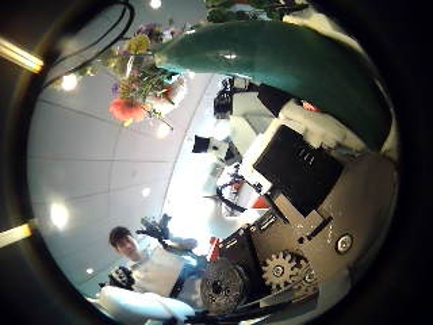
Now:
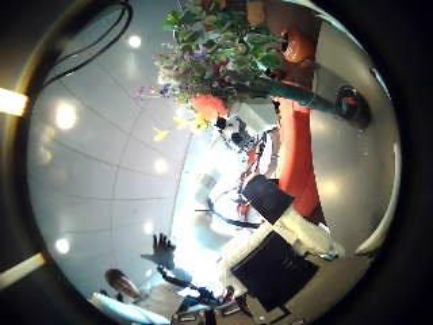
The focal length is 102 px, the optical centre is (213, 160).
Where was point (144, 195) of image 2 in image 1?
[144, 158]
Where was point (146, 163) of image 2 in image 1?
[150, 125]
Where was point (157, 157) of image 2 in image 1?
[160, 122]
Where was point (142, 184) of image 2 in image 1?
[144, 147]
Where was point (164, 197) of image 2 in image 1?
[164, 160]
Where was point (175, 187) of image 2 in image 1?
[175, 153]
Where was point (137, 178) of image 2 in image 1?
[139, 139]
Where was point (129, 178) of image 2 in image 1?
[130, 139]
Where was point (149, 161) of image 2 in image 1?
[151, 124]
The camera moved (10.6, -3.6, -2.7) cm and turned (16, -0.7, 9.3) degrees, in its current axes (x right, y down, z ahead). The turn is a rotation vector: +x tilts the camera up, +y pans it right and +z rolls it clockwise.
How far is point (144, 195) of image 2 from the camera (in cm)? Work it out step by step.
Same point in image 1: (144, 158)
Lens distortion: too large to triangulate
Depth ≈ 177.6 cm
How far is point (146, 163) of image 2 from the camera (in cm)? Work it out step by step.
Same point in image 1: (150, 125)
Lens distortion: too large to triangulate
Depth ≈ 182.1 cm
